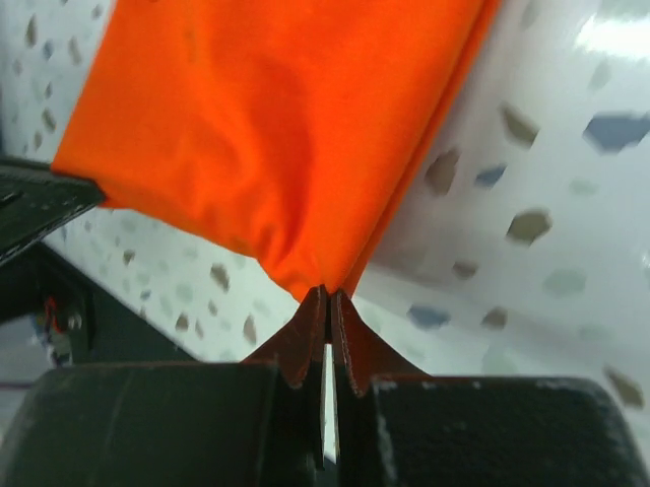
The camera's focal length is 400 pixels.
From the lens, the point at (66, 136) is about 20.1 cm away.
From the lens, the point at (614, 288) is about 14.1 cm away.
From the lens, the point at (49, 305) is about 41.7 cm away.
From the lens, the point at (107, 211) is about 32.3 cm away.
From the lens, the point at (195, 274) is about 27.8 cm away.
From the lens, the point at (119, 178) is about 19.8 cm away.
